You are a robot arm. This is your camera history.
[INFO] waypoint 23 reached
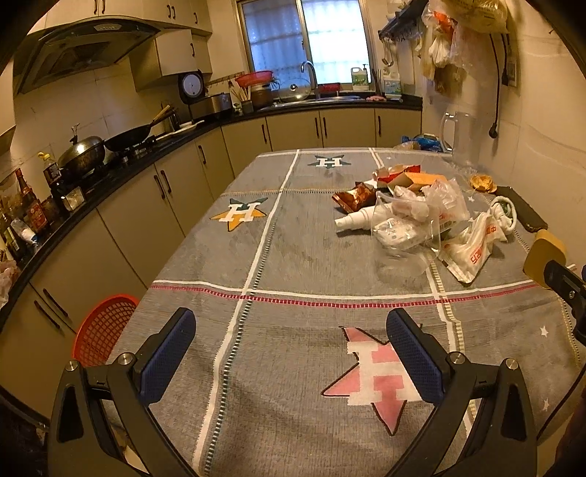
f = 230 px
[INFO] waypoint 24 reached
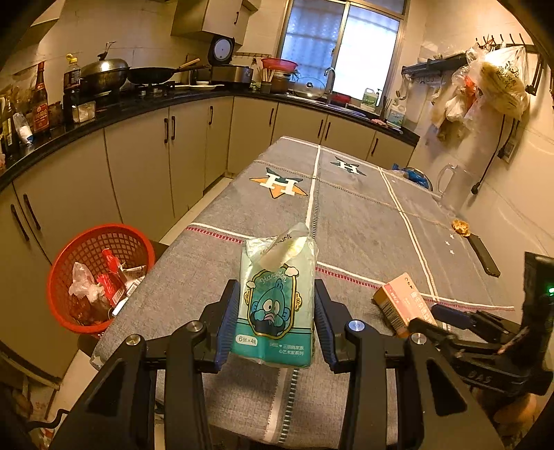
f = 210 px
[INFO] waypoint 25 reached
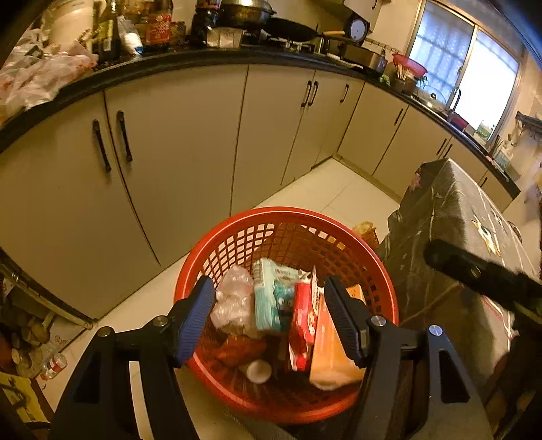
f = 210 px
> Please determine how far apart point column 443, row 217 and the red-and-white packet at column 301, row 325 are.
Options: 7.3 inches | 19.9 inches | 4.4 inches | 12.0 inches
12.0 inches
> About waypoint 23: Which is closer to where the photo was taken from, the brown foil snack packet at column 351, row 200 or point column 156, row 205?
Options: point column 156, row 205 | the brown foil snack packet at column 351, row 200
the brown foil snack packet at column 351, row 200
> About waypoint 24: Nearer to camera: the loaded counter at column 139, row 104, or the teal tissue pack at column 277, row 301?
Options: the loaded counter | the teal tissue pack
the teal tissue pack
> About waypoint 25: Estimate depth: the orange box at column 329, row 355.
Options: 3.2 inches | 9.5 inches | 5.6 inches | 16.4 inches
5.6 inches
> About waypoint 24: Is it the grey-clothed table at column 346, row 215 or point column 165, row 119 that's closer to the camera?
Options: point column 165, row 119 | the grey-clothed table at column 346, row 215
the grey-clothed table at column 346, row 215
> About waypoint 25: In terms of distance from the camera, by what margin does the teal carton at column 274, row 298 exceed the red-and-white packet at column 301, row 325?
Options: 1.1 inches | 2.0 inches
1.1 inches
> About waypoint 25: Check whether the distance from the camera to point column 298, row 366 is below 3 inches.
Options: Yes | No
No
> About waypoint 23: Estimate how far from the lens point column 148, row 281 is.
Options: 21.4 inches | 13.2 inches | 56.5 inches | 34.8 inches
34.8 inches
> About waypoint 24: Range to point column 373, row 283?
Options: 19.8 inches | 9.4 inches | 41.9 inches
9.4 inches
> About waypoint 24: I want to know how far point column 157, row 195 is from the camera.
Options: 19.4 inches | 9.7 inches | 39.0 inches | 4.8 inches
39.0 inches
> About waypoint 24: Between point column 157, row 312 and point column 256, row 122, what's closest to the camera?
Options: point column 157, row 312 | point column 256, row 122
point column 157, row 312
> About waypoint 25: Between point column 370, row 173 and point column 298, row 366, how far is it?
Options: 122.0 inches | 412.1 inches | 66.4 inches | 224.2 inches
66.4 inches
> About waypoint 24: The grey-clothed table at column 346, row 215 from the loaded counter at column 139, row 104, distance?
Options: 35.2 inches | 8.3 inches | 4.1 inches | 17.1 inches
35.2 inches
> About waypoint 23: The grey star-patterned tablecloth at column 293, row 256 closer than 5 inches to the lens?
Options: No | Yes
No
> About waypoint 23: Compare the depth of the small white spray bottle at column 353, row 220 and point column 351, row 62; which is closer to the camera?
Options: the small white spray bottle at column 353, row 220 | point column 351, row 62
the small white spray bottle at column 353, row 220
